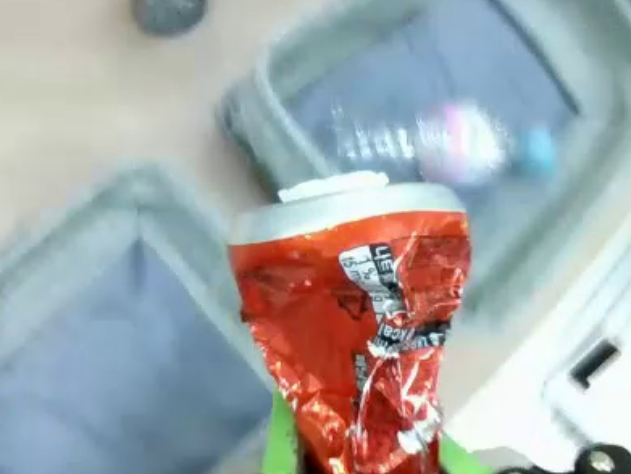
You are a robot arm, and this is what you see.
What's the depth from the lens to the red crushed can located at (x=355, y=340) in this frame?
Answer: 118 mm
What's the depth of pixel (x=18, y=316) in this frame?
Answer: 351 mm
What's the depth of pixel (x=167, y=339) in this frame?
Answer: 375 mm
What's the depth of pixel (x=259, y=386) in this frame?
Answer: 383 mm
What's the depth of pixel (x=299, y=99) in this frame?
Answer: 408 mm
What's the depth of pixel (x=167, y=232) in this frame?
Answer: 376 mm
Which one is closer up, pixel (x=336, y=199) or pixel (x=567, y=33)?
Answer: Pixel (x=336, y=199)
